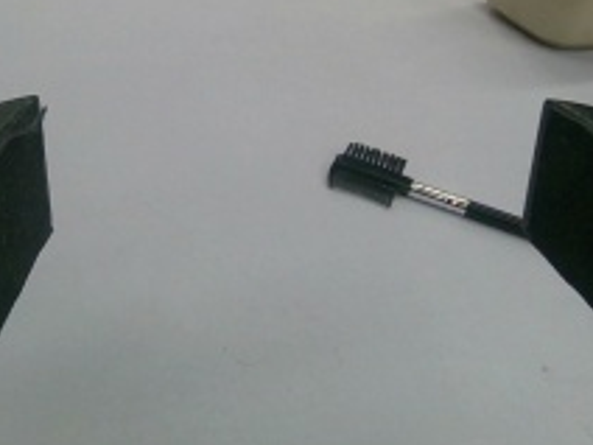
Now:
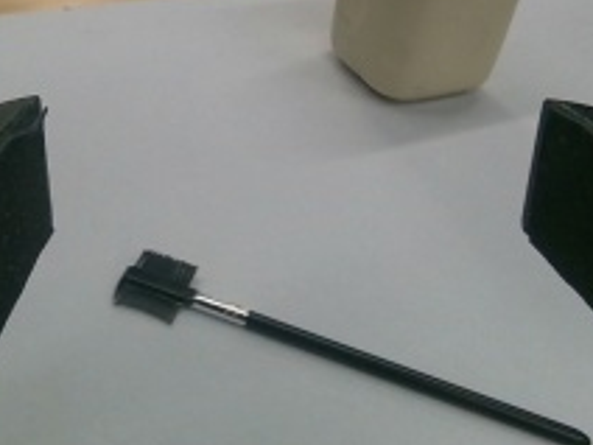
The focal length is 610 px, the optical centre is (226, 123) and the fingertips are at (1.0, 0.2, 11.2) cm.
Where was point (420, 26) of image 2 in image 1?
out of view
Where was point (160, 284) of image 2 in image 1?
[374, 171]
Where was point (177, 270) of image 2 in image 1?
[388, 161]
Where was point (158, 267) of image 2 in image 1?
[367, 157]
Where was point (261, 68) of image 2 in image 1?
[415, 13]
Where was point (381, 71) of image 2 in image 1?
[546, 16]
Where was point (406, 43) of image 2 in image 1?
out of view
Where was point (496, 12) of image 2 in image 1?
out of view
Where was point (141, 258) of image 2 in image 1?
[348, 149]
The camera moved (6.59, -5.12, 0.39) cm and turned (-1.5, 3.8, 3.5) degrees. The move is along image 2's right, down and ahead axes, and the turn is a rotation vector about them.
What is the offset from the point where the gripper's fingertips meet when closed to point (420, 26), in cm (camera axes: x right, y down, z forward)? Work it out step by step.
Same point in image 1: out of view, so can't triangulate
Estimated depth ≈ 31.8 cm
Right of the camera = (x - centre x) * depth / focal length = (420 - 226) * 31.8 / 610 = 10.1 cm
Down from the camera = (y - centre y) * depth / focal length = (26 - 123) * 31.8 / 610 = -5.1 cm
Offset = (right, down, depth) - fingertips = (10.1, -5.1, 31.8) - (1.0, 0.2, 11.2) = (9.1, -5.3, 20.6) cm
Between the fingers? no
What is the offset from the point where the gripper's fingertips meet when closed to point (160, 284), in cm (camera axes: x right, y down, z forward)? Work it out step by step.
Same point in image 1: (374, 171)
Lens distortion: small
Corrected for the turn = (374, 171) rotated by (1.5, -3.8, -3.5) degrees = (334, 147)
Parallax in x = 334 - 160 = 174 px
Pixels from centre = 334 - 226 = 108 px
Depth = (focal length * move right - pixels from centre * move ahead) / parallax = (610 * 6.59 - 108 * 0.39) / 174 = (4019.9 - 42.12) / 174 = 3977.78 / 174 = 22.9 cm
Right of the camera = (x - centre x) * depth / focal length = (160 - 226) * 22.9 / 610 = -2.5 cm
Down from the camera = (y - centre y) * depth / focal length = (284 - 123) * 22.9 / 610 = 6.0 cm
Offset = (right, down, depth) - fingertips = (-2.5, 6.0, 22.9) - (1.0, 0.2, 11.2) = (-3.5, 5.8, 11.7) cm
Between the fingers? no
